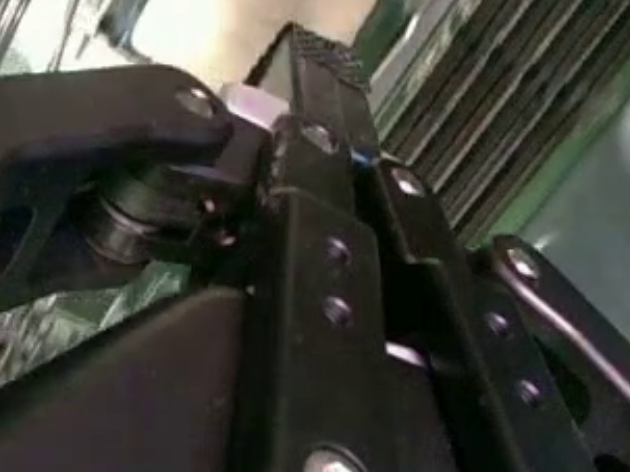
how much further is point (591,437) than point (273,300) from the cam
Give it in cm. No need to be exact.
3 centimeters
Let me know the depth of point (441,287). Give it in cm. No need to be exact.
11 centimeters
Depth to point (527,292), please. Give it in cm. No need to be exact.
12 centimeters
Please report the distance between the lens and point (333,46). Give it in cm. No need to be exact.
16 centimeters
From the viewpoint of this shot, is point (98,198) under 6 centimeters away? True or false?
False
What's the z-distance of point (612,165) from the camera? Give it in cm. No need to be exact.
21 centimeters
